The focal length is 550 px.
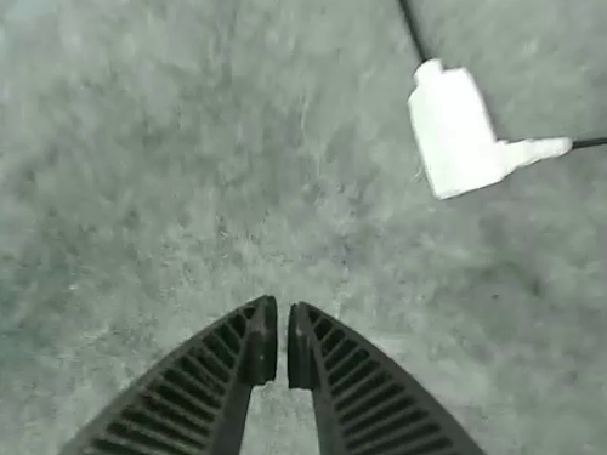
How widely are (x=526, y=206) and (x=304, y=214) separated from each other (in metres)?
0.101

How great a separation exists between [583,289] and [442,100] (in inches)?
4.33

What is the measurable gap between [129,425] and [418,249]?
179 mm

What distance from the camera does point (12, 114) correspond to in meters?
0.242

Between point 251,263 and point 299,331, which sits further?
point 251,263

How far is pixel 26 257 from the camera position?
0.786 ft

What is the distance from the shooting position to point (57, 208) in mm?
241

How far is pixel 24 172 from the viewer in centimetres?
24.1

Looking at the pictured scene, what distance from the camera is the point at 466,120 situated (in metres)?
0.217

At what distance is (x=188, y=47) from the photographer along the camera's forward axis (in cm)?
24.5

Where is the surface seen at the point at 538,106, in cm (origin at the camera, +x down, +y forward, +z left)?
(-5.6, 24.8, -10.8)

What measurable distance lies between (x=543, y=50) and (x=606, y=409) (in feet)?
0.546

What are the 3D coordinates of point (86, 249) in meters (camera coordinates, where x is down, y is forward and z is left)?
(0.009, 0.240, 0.093)

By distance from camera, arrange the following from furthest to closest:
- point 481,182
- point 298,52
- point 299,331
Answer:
point 298,52
point 481,182
point 299,331

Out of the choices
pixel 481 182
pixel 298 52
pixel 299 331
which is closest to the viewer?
pixel 299 331

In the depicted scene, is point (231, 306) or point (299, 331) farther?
point (231, 306)

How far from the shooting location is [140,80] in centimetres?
24.4

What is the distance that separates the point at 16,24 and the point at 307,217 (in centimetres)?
15.1

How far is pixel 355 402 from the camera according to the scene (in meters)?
0.102

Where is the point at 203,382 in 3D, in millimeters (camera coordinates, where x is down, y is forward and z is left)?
(28, 99, 18)

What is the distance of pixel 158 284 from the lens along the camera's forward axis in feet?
0.790

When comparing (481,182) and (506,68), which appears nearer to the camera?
(481,182)

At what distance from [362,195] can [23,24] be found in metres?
0.165
